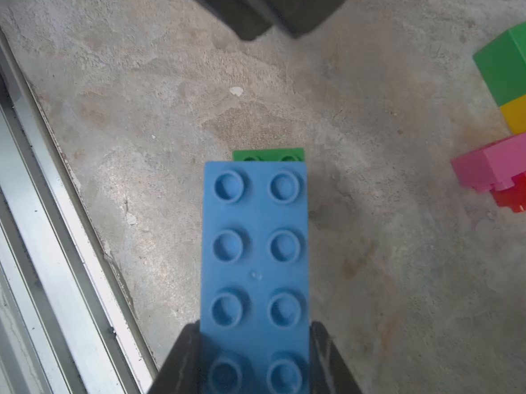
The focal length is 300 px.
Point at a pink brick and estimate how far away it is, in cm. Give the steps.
Pixel: (485, 168)
Endpoints: (491, 143), (510, 187)
Apparent span = √((510 - 491)² + (187 - 143)²) = 48 px
Actual span ≈ 2.6 cm
Distance from the camera = focal length · actual span / apparent span = 300 · 2.6 / 48 = 16.2 cm
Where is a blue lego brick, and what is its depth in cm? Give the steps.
Pixel: (256, 194)
Endpoints: (201, 281), (308, 281)
Apparent span = 308 - 201 = 107 px
Actual span ≈ 3.2 cm
Distance from the camera = focal length · actual span / apparent span = 300 · 3.2 / 107 = 9.0 cm
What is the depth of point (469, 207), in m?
0.20
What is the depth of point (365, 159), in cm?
20.9
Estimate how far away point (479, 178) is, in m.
0.19
